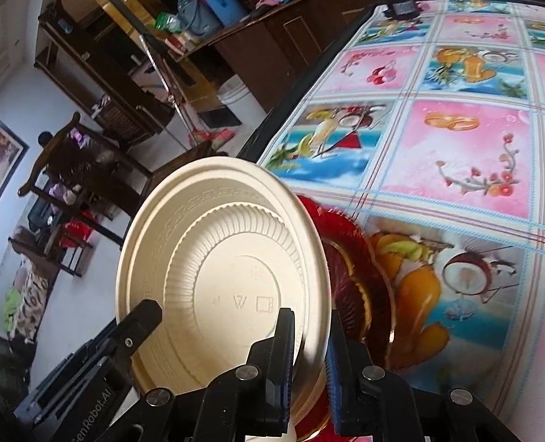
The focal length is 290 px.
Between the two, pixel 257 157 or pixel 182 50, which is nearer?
pixel 257 157

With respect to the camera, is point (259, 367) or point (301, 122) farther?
point (301, 122)

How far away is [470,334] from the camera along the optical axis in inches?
4.96

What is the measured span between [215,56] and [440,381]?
2.120 meters

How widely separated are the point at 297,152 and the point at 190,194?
167 millimetres

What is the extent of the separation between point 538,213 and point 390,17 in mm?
468

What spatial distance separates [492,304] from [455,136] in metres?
0.149

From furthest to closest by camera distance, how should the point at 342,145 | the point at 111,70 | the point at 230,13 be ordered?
the point at 111,70, the point at 230,13, the point at 342,145

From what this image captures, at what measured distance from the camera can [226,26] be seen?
52.98 inches

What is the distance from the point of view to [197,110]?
215.7 cm

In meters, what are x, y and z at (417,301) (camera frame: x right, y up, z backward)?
(0.089, -0.049, -0.156)

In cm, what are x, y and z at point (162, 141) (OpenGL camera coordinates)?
(-126.5, 92.8, -306.3)

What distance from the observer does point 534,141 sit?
0.521ft

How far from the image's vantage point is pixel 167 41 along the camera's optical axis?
61.10 inches

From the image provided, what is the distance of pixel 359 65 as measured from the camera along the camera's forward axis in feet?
1.153

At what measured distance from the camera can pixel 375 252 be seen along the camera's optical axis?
19.2 centimetres

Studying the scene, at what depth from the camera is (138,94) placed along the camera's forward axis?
3.038 m

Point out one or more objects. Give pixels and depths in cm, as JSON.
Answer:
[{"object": "red dish", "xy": [357, 291], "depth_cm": 14.5}]
